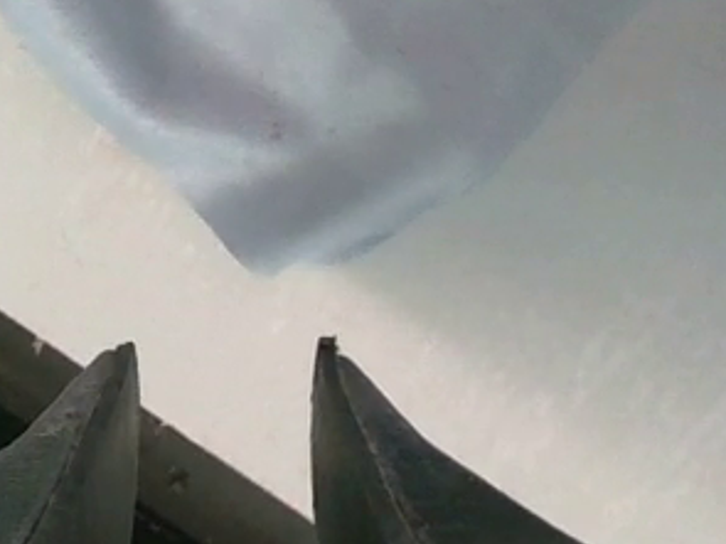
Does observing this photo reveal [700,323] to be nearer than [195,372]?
Yes

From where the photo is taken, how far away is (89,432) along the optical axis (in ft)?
0.355

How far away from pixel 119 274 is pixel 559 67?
3.37 inches

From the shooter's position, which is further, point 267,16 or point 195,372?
point 195,372

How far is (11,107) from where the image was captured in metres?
0.186

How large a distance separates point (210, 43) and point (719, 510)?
0.116m

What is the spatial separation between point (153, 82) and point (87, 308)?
4.6 cm

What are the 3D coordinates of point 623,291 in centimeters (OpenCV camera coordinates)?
(4.1, 0.3, 17.6)

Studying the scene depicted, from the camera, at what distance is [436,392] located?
0.189 meters

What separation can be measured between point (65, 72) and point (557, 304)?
0.093 meters

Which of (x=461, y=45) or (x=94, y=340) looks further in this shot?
(x=94, y=340)

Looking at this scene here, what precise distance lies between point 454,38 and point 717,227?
0.050 meters

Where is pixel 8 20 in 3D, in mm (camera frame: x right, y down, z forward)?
(-63, -44, 180)

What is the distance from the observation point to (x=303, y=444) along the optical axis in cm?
19.8

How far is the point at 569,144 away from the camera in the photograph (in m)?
0.170

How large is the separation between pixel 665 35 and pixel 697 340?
0.160 feet

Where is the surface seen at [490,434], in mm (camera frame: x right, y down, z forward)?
(22, 28, 190)

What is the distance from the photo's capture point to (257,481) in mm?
202

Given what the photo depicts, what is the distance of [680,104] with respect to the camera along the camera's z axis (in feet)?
0.541

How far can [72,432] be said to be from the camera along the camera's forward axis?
109 millimetres

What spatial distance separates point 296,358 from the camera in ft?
0.630
